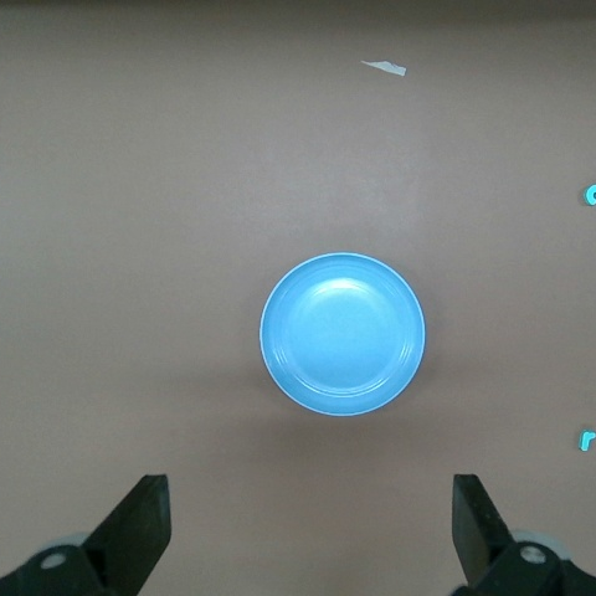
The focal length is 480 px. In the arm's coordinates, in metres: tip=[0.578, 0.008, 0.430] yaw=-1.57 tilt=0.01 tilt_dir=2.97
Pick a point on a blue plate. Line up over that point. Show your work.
Blue plate: at (343, 322)
Going straight down, the gripper lands at: (335, 318)
Offset right in the image ≈ 0.009 m
Offset up in the image ≈ -0.005 m
Image right, in the arm's axes = (cos(yaw), sin(yaw)) = (cos(-1.57), sin(-1.57)) = (0.001, -1.000)
Image up, in the arm's axes = (-sin(yaw), cos(yaw)) = (1.000, 0.001)
Move = offset right * image right + offset up * image up = 0.009 * (0.001, -1.000) + (-0.005) * (1.000, 0.001) = (-0.005, -0.009) m
New position = tip + move = (0.578, 0.008) + (-0.005, -0.009) = (0.573, -0.001) m
Length of the move = sqrt((-0.005)^2 + (-0.009)^2) = 0.010 m
Lined up before the move (within 0.02 m)? 0.010 < 0.02, so yes
